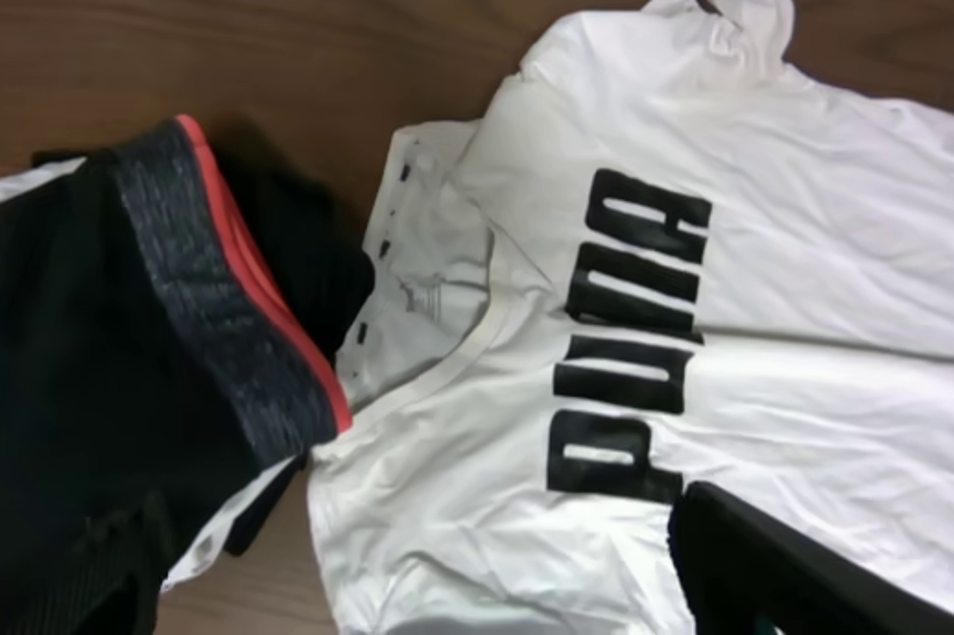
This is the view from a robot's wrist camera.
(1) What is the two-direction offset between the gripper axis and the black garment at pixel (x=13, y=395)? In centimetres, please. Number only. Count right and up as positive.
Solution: (-17.3, -7.4)
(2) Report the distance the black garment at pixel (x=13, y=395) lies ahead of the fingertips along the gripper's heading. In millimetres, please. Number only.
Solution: 137
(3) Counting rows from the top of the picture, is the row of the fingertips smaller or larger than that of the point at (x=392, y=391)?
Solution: larger
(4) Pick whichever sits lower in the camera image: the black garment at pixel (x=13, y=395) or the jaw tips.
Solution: the jaw tips
